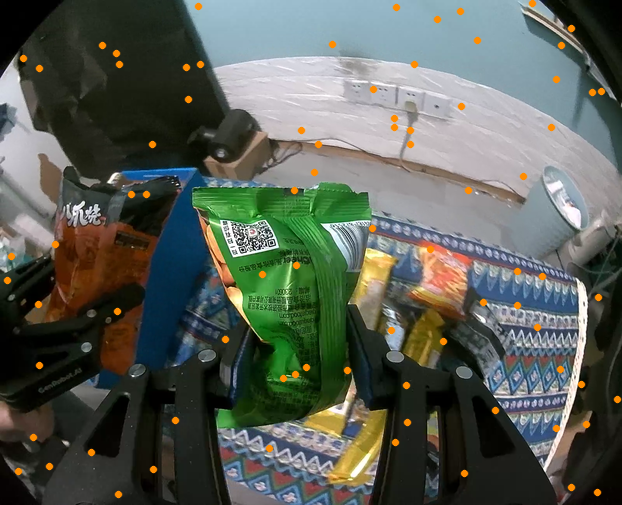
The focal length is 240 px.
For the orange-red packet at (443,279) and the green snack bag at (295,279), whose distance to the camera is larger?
My answer is the orange-red packet.
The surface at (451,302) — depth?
Somewhere near 21.7 cm.
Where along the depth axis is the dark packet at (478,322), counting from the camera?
22.0 cm from the camera.
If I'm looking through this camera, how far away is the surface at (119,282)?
I'd estimate 12.5 cm.
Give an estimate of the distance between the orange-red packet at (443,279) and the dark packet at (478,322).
About 8.1 cm.
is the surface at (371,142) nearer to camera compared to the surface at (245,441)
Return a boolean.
False
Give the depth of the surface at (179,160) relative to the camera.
About 75.6 cm from the camera.
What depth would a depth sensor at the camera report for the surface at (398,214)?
About 74.0 cm from the camera.
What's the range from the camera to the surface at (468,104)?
Roughly 47.8 cm.
